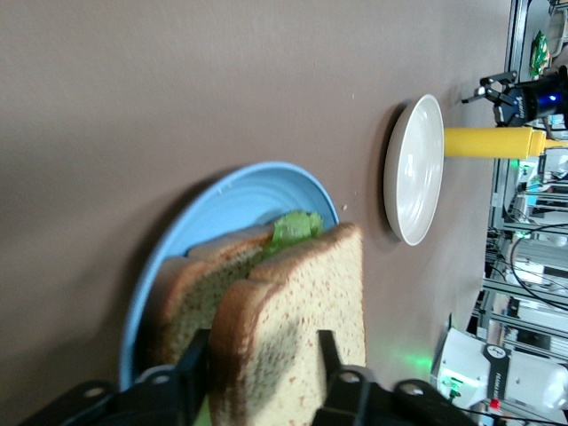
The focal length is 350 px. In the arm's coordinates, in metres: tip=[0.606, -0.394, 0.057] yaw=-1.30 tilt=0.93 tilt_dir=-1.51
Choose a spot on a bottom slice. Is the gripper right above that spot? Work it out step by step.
Bottom slice: at (183, 294)
Spot straight below the gripper: (265, 346)
Offset right in the picture ≈ -0.015 m
Offset up in the picture ≈ 0.023 m
Picture right, in the arm's axes = (cos(yaw), sin(yaw)) = (cos(-1.30), sin(-1.30)) = (0.267, -0.964)
Picture up, in the arm's axes = (-sin(yaw), cos(yaw)) = (0.964, 0.267)
Move = offset right × picture right + offset up × picture up = -0.015 × (0.267, -0.964) + 0.023 × (0.964, 0.267) = (0.018, 0.021) m
Goal = tip + move = (0.606, -0.394) + (0.018, 0.021) = (0.624, -0.373) m
Length of the move = √(0.018² + 0.021²) = 0.028 m
Lined up (within 0.02 m)? 0.028 ≥ 0.02, so no
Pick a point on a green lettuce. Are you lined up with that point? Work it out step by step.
Green lettuce: at (297, 226)
Spot straight below the gripper: (265, 346)
Offset right in the picture ≈ 0.082 m
Offset up in the picture ≈ 0.034 m
Picture right, in the arm's axes = (cos(yaw), sin(yaw)) = (cos(-1.30), sin(-1.30)) = (0.267, -0.964)
Picture up, in the arm's axes = (-sin(yaw), cos(yaw)) = (0.964, 0.267)
Move = offset right × picture right + offset up × picture up = 0.082 × (0.267, -0.964) + 0.034 × (0.964, 0.267) = (0.055, -0.070) m
Goal = tip + move = (0.606, -0.394) + (0.055, -0.070) = (0.661, -0.464) m
Length of the move = √(0.055² + (-0.070)²) = 0.089 m
Lined up (within 0.02 m)? 0.089 ≥ 0.02, so no
